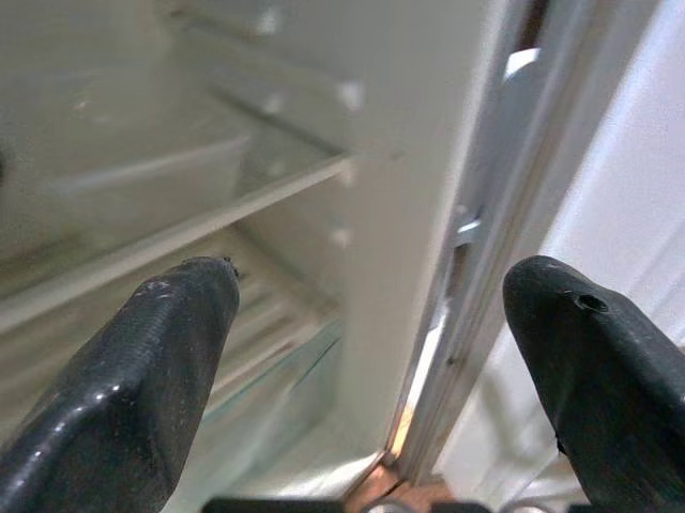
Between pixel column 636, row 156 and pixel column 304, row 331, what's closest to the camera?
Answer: pixel column 636, row 156
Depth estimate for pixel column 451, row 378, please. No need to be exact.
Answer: 433 millimetres
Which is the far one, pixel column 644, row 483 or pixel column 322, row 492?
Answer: pixel column 322, row 492
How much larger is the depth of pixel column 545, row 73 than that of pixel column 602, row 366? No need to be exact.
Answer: 169 millimetres
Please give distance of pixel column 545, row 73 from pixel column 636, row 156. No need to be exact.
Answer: 65 millimetres
